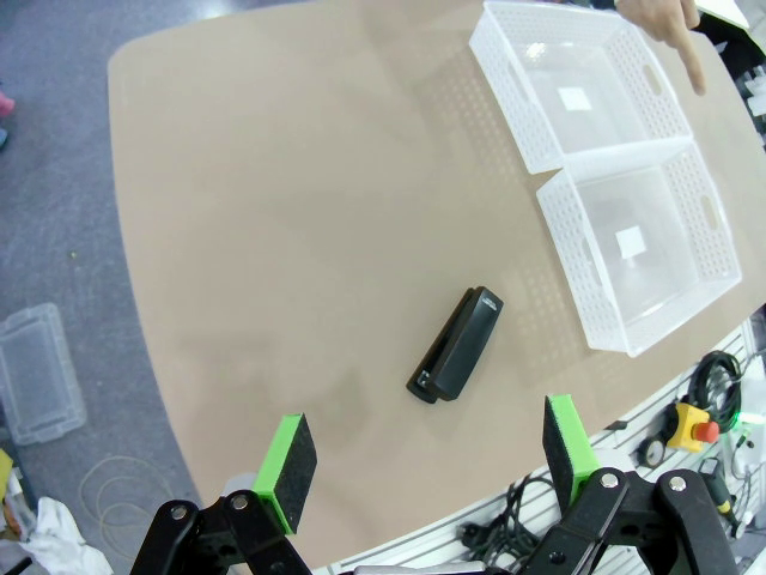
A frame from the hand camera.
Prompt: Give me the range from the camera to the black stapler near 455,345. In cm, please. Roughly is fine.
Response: 38 cm.

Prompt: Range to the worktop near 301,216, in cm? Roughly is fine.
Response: The camera is 40 cm from the worktop near 301,216.

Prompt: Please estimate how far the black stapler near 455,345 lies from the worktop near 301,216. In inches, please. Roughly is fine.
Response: Close to 7 in.

